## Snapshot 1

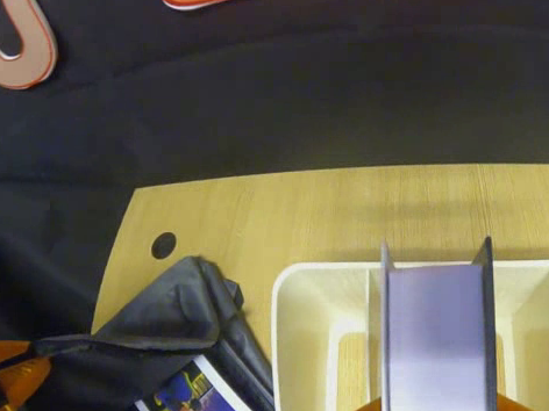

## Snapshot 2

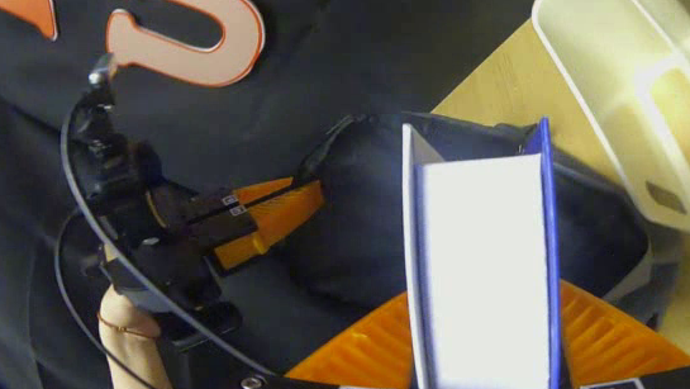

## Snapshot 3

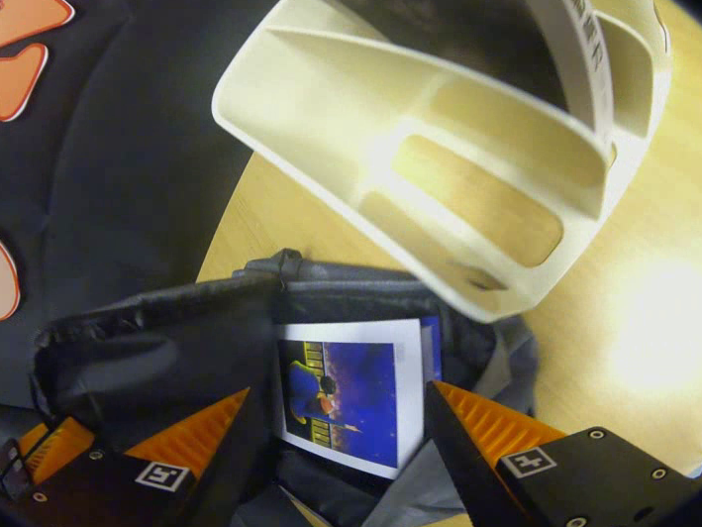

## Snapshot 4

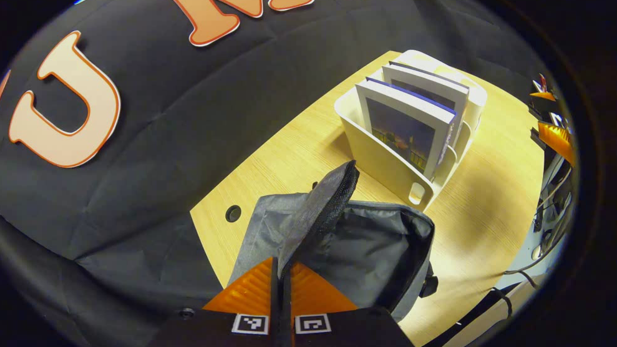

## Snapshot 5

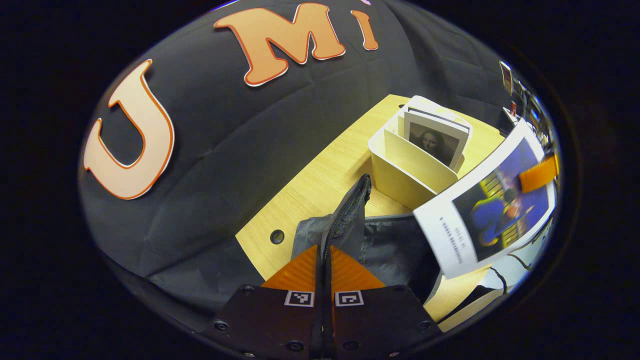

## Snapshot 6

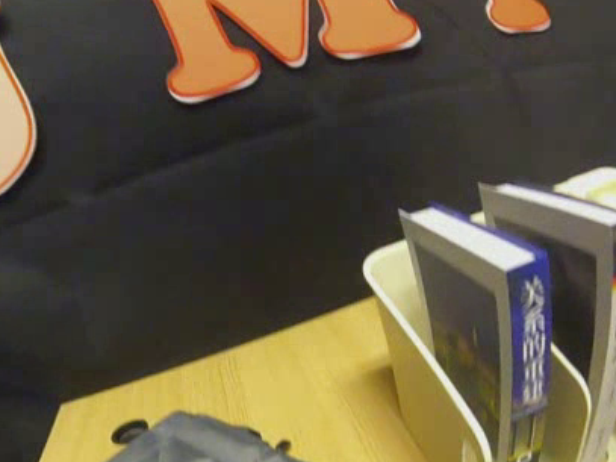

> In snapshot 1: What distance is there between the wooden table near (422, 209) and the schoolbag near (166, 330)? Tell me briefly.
Somewhere around 17.2 inches.
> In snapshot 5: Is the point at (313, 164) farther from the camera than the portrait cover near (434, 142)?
Yes.
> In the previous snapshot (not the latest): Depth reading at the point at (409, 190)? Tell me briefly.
Approximately 14.2 inches.
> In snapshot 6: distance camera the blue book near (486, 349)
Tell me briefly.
12.8 inches from the camera.
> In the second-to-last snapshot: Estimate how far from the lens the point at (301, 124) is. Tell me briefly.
19.0 inches.
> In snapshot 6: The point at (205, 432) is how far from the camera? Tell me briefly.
Around 19.4 inches.
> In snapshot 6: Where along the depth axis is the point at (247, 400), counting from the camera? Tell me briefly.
24.1 inches.
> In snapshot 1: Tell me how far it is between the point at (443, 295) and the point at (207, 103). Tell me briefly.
Just about 17.6 inches.
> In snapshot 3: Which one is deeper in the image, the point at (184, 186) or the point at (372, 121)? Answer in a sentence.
The point at (184, 186), it's more distant.
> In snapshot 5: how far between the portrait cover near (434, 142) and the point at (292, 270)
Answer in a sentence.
My estimate is 16.6 inches.
